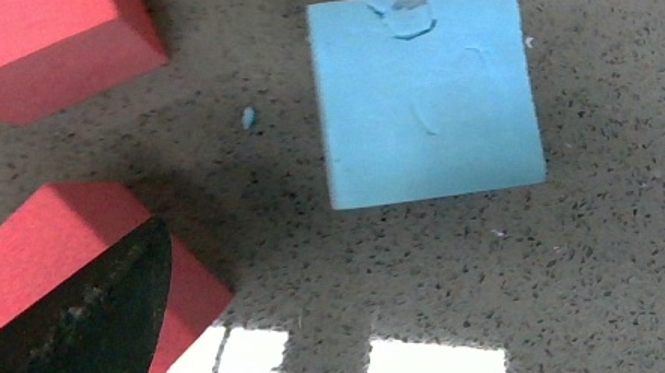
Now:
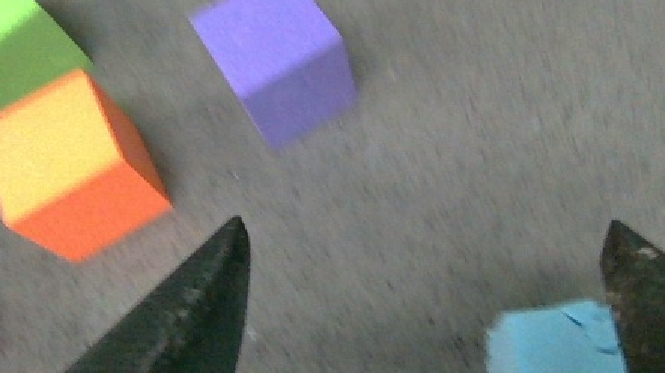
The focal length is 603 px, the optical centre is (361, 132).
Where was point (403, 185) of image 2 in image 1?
out of view
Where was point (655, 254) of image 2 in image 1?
on the gripper
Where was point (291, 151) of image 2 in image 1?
out of view
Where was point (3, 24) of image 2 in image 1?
out of view
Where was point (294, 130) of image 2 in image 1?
out of view
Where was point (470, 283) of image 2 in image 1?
out of view
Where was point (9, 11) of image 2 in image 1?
out of view
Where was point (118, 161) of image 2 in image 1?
out of view
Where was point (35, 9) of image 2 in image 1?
out of view
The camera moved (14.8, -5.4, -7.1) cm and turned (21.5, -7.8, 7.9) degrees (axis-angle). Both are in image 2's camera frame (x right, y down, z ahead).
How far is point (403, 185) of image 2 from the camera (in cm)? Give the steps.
In image 1: out of view, so can't triangulate
Depth by eye ≈ 32.7 cm
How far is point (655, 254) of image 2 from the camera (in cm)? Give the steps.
In image 1: it moves with the camera, so can't triangulate
Depth by eye ≈ 8.9 cm
